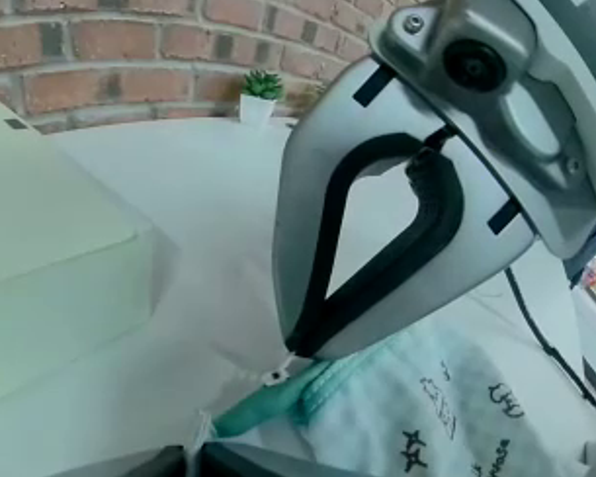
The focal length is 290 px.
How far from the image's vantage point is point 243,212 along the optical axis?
0.24m

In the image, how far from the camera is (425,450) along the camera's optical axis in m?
0.10

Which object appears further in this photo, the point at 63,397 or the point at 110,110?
the point at 110,110

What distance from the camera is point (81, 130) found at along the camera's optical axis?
306mm

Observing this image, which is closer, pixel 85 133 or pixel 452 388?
pixel 452 388

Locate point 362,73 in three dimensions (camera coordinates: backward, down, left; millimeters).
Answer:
(-108, -59, -25)

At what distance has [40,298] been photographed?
68 millimetres

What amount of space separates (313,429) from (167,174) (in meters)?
0.24

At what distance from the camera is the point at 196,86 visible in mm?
425

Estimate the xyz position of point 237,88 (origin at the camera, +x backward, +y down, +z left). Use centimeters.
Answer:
(-49.1, -25.7, 8.8)

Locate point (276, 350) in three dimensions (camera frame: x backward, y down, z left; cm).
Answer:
(-14.3, 5.6, 0.9)

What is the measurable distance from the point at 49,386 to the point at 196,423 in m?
0.07

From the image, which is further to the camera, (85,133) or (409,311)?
(85,133)

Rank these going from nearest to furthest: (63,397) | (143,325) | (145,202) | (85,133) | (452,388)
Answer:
1. (63,397)
2. (143,325)
3. (452,388)
4. (145,202)
5. (85,133)

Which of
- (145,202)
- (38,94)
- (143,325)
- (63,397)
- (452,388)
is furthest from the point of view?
(38,94)

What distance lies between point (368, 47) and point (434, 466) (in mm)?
842

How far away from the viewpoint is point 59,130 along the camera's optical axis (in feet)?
0.94

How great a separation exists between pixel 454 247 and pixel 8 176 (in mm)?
184

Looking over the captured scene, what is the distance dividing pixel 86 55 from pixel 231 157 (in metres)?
0.22

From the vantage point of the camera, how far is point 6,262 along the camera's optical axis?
5.9 cm

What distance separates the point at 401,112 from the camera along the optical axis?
0.11 metres

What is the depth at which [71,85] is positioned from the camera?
10.82 inches
